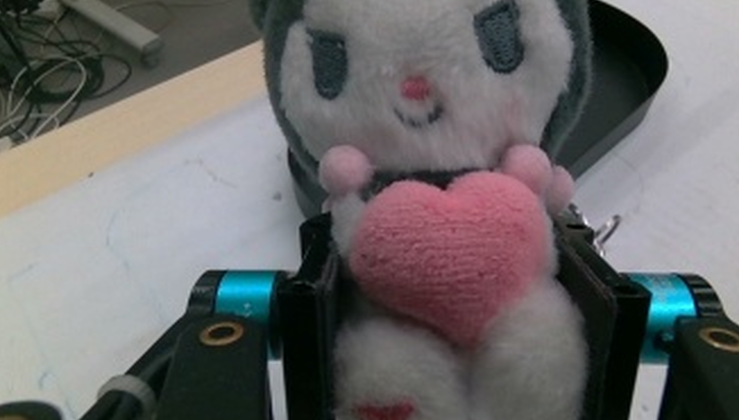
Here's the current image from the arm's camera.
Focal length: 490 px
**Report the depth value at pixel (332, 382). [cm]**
roughly 8.0 centimetres

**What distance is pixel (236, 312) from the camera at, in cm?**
roughly 8.3 centimetres

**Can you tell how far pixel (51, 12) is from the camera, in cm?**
roughly 160.6 centimetres

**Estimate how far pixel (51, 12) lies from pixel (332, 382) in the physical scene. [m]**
roughly 1.930 metres

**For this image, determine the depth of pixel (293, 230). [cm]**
roughly 29.1 centimetres

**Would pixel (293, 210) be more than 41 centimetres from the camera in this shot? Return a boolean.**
false

